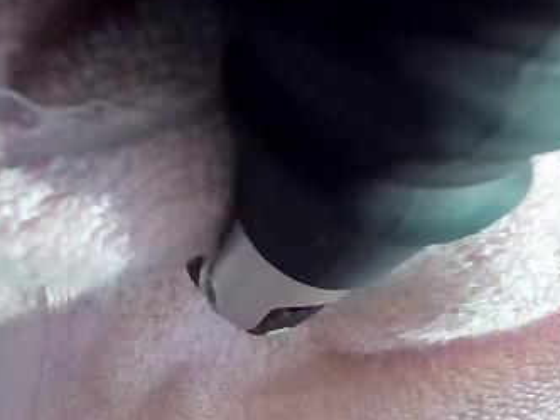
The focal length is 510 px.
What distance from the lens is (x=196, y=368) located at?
12.5cm

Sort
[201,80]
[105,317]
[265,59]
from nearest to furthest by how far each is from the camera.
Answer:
[265,59]
[201,80]
[105,317]

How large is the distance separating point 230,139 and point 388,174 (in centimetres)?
2.5

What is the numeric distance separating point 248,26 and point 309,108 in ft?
0.064

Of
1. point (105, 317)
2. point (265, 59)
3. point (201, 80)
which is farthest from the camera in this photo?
point (105, 317)

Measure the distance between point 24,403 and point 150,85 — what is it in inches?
3.45

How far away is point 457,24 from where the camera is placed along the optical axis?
65mm

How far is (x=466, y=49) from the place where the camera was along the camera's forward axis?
6.6cm

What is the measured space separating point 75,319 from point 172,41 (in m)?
0.076

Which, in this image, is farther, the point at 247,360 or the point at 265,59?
the point at 247,360

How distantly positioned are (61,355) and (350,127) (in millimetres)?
99

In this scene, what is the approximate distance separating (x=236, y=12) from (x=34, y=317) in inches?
3.76

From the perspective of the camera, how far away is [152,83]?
0.089 metres

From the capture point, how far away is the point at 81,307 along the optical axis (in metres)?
0.122

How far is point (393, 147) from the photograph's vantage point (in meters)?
0.079

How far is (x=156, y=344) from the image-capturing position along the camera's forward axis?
0.411 ft

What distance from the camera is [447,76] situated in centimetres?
6.9

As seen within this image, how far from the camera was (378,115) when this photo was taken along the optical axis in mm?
71

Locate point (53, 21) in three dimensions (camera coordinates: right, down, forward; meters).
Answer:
(-0.041, -0.034, 0.089)

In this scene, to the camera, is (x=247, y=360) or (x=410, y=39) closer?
(x=410, y=39)

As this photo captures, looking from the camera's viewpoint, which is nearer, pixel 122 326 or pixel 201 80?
pixel 201 80

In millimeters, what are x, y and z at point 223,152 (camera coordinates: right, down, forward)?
(-10, -9, 84)

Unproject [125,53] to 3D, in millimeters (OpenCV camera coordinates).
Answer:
(-28, -28, 89)
